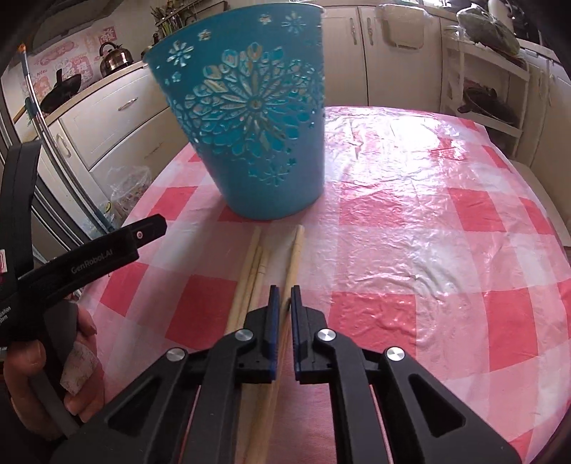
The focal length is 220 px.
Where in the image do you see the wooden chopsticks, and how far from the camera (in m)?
(256, 256), 0.163 m

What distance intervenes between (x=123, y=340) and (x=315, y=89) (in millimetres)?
235

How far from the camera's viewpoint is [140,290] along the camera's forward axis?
160mm

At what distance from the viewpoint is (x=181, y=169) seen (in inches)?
10.95

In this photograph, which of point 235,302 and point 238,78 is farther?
point 235,302

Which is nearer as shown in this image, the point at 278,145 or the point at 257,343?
the point at 257,343

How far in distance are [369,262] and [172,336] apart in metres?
0.148

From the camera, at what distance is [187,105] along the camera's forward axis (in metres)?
0.105

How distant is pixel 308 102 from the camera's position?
11.9 cm

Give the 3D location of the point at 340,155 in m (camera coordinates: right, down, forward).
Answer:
(0.062, -0.094, 0.229)

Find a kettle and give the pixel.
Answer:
(114, 57)

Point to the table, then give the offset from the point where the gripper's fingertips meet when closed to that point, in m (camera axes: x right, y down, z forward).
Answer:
[410, 221], offset (0.099, -0.050, 0.026)

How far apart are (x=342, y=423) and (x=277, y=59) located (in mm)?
152

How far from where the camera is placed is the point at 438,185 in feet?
0.568

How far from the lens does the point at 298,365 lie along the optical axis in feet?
0.222

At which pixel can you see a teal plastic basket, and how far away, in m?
(257, 118), 0.113 m

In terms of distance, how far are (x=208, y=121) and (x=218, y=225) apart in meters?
0.101

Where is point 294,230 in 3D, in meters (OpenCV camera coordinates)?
(0.007, -0.007, 0.174)

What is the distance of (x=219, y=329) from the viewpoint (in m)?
0.130

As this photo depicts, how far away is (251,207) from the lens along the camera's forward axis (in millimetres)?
176
